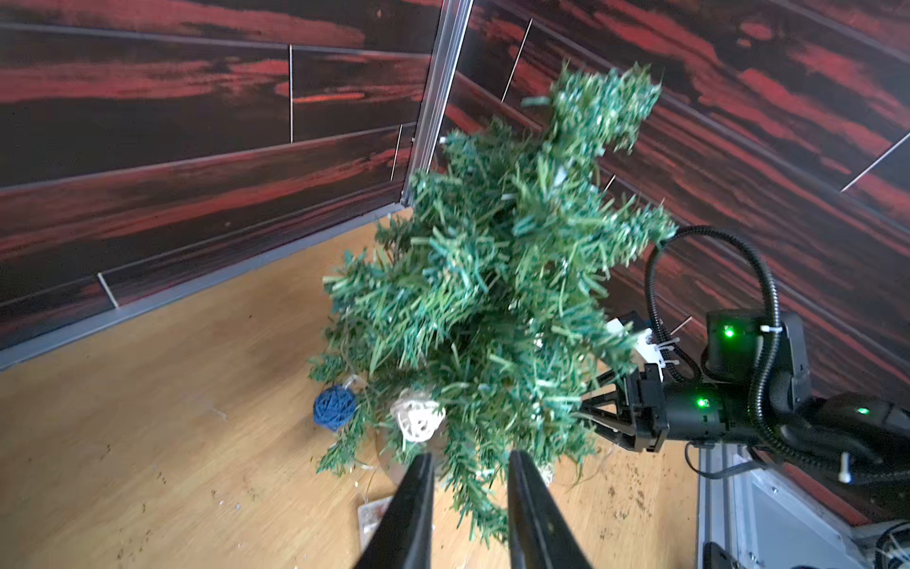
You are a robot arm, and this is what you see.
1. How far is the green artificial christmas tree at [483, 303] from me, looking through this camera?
Approx. 18.2 centimetres
